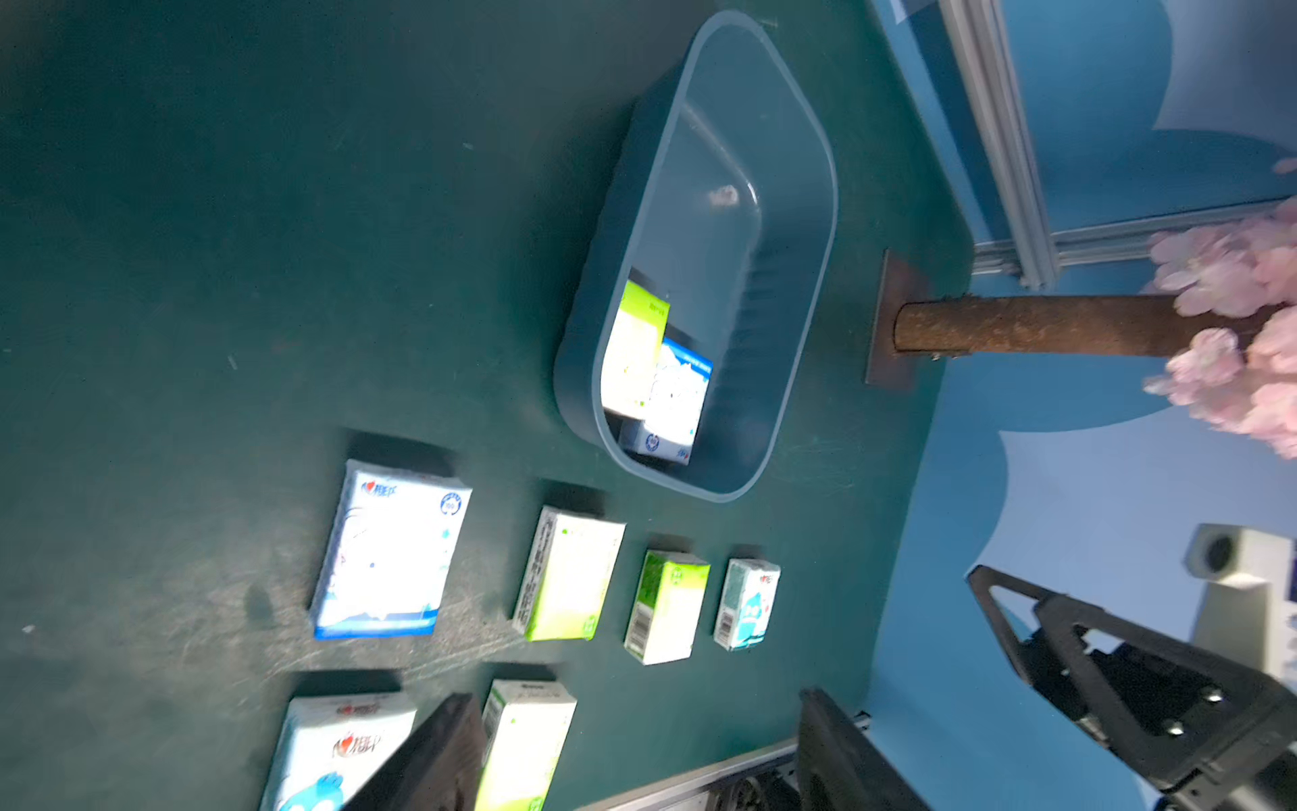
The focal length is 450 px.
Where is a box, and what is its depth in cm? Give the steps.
Location: (578, 542)
Endpoints: (527, 568), (606, 590)
Apparent span = √((606 − 527)² + (590 − 568)²) = 82 px
Actual span ≈ 5.2 cm
Distance = focal length × actual span / apparent span = 450 × 5.2 / 82 = 28.5 cm
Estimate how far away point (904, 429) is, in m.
0.63
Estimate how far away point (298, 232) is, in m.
0.19
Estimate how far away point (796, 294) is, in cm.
32.6
